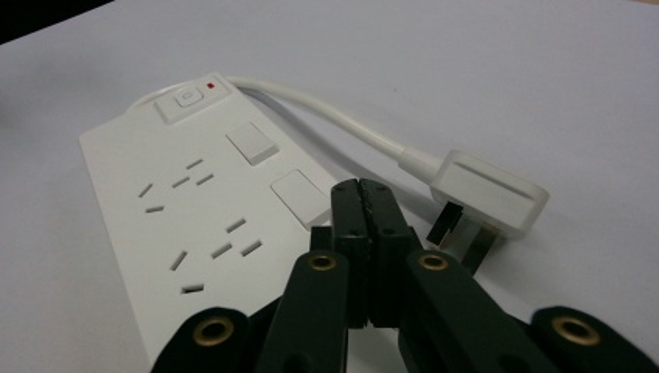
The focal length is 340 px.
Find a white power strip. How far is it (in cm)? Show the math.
Location: (212, 188)
Endpoints: (113, 247), (305, 154)
Size in the image = √((305 − 113)² + (247 − 154)²) = 213 px
Actual size ≈ 8.2 cm
Distance = focal length × actual size ÷ size in the image = 340 × 8.2 ÷ 213 = 13.1 cm
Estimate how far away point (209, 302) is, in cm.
10.6
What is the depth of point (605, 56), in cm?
20.1
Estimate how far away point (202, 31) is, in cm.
30.2
